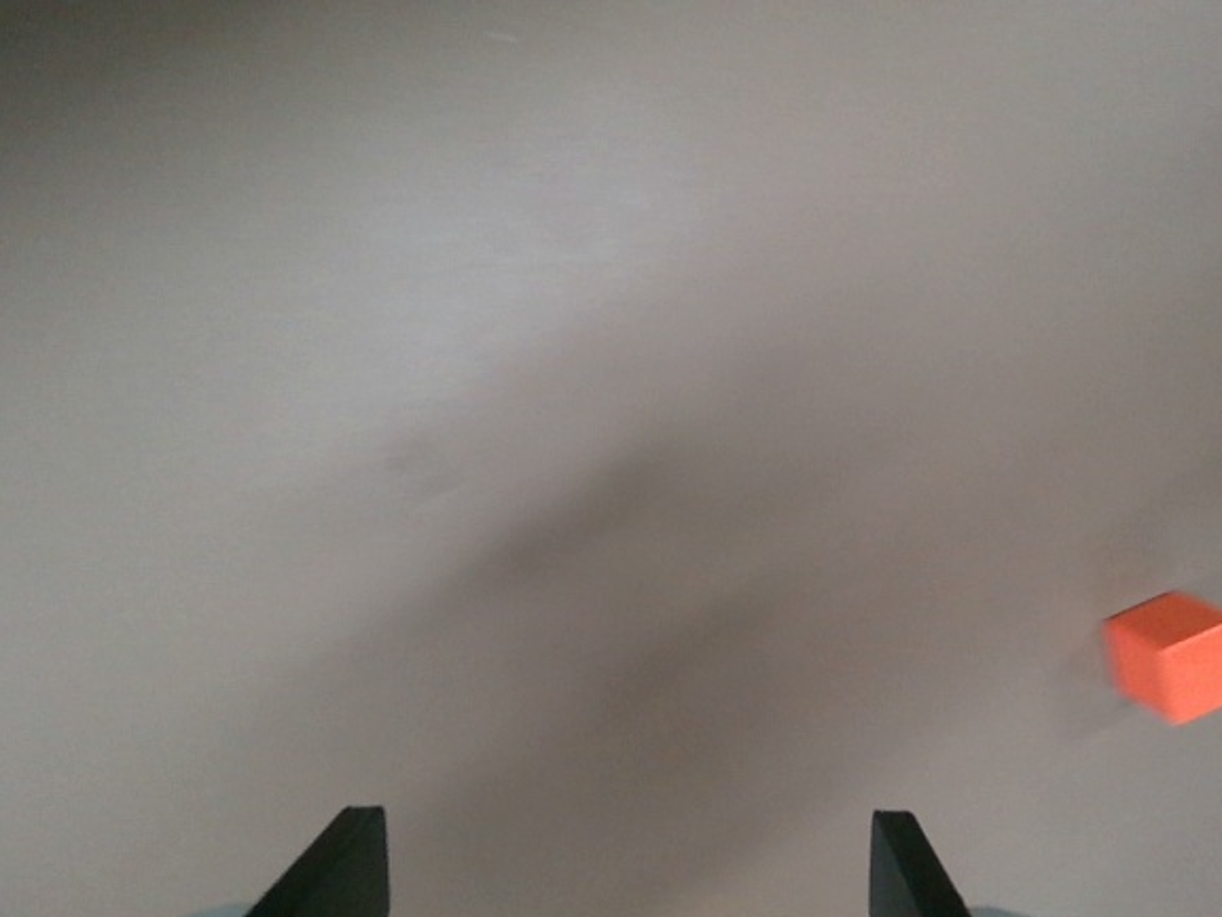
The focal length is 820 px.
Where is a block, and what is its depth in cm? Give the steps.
Location: (1178, 646)
Edges: (1158, 598), (1207, 713)
Size in the image = √((1207 - 1158)² + (713 - 598)²) = 125 px
Actual size ≈ 6.8 cm
Depth = focal length · actual size / size in the image = 820 · 6.8 / 125 = 44.6 cm
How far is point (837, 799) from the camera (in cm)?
47.6
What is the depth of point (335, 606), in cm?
40.3
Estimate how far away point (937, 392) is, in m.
0.434
